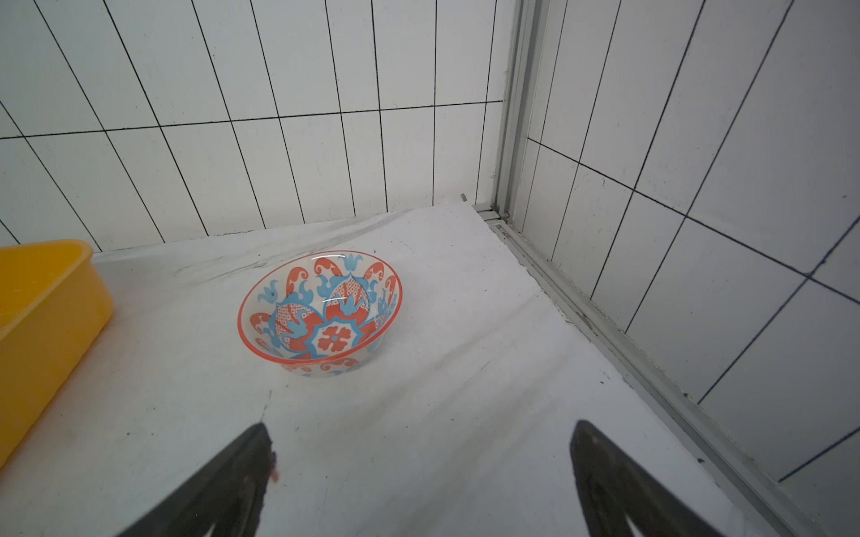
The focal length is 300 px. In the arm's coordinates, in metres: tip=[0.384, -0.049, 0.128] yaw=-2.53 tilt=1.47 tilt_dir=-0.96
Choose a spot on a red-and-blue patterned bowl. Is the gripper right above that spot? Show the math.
Red-and-blue patterned bowl: pixel (320, 312)
Going straight down, the gripper lands: below the image
Offset right in the image ≈ -0.093 m
Offset up in the image ≈ 0.162 m
Image right, in the arm's axes = (cos(yaw), sin(yaw)) = (cos(-2.53), sin(-2.53)) = (-0.819, -0.574)
Image up, in the arm's axes = (-sin(yaw), cos(yaw)) = (0.574, -0.819)
Move = offset right × image right + offset up × image up = -0.093 × (-0.819, -0.574) + 0.162 × (0.574, -0.819) = (0.169, -0.079) m
Target = tip + move = (0.384, -0.049) + (0.169, -0.079) = (0.553, -0.128) m
Distance to move = √(0.169² + (-0.079)²) = 0.187 m
Lined up (within 0.02 m)? 0.187 ≥ 0.02, so no
